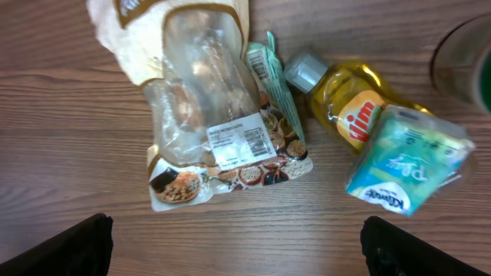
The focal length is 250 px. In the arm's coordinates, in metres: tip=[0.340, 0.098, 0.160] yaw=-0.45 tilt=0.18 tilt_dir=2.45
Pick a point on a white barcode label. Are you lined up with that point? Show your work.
White barcode label: at (239, 143)
Going straight down, the gripper lands at: (267, 132)
Error right in the picture ≈ -0.022 m
Error up in the picture ≈ -0.010 m
Picture right, in the arm's axes = (cos(yaw), sin(yaw)) = (cos(-0.45), sin(-0.45)) = (0.900, -0.435)
Picture up, in the arm's axes = (-sin(yaw), cos(yaw)) = (0.435, 0.900)
Move = error right * picture right + error up * picture up = -0.022 * (0.900, -0.435) + (-0.010) * (0.435, 0.900) = (-0.024, 0.001) m
Target = tip + move = (0.340, 0.098) + (-0.024, 0.001) = (0.316, 0.099) m
Length of the move = sqrt((-0.024)^2 + 0.001^2) = 0.024 m
Lined up (within 0.02 m)? 0.024 >= 0.02, so no
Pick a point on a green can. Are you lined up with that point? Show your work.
Green can: at (468, 62)
Going straight down, the gripper lands at: (267, 132)
Error right in the picture ≈ 0.126 m
Error up in the picture ≈ 0.053 m
Picture right, in the arm's axes = (cos(yaw), sin(yaw)) = (cos(-0.45), sin(-0.45)) = (0.900, -0.435)
Picture up, in the arm's axes = (-sin(yaw), cos(yaw)) = (0.435, 0.900)
Move = error right * picture right + error up * picture up = 0.126 * (0.900, -0.435) + 0.053 * (0.435, 0.900) = (0.136, -0.007) m
Target = tip + move = (0.340, 0.098) + (0.136, -0.007) = (0.476, 0.091) m
Length of the move = sqrt(0.136^2 + (-0.007)^2) = 0.136 m
Lined up (within 0.02 m)? 0.136 >= 0.02, so no
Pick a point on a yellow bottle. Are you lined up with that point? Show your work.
Yellow bottle: at (347, 106)
Going straight down, the gripper lands at: (267, 132)
Error right in the picture ≈ 0.058 m
Error up in the picture ≈ 0.019 m
Picture right, in the arm's axes = (cos(yaw), sin(yaw)) = (cos(-0.45), sin(-0.45)) = (0.900, -0.435)
Picture up, in the arm's axes = (-sin(yaw), cos(yaw)) = (0.435, 0.900)
Move = error right * picture right + error up * picture up = 0.058 * (0.900, -0.435) + 0.019 * (0.435, 0.900) = (0.060, -0.008) m
Target = tip + move = (0.340, 0.098) + (0.060, -0.008) = (0.400, 0.090) m
Length of the move = sqrt(0.060^2 + (-0.008)^2) = 0.061 m
Lined up (within 0.02 m)? 0.061 >= 0.02, so no
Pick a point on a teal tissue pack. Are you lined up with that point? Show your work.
Teal tissue pack: at (403, 165)
Going straight down, the gripper lands at: (267, 132)
Error right in the picture ≈ 0.095 m
Error up in the picture ≈ -0.014 m
Picture right, in the arm's axes = (cos(yaw), sin(yaw)) = (cos(-0.45), sin(-0.45)) = (0.900, -0.435)
Picture up, in the arm's axes = (-sin(yaw), cos(yaw)) = (0.435, 0.900)
Move = error right * picture right + error up * picture up = 0.095 * (0.900, -0.435) + (-0.014) * (0.435, 0.900) = (0.079, -0.054) m
Target = tip + move = (0.340, 0.098) + (0.079, -0.054) = (0.419, 0.044) m
Length of the move = sqrt(0.079^2 + (-0.054)^2) = 0.096 m
Lined up (within 0.02 m)? 0.096 >= 0.02, so no
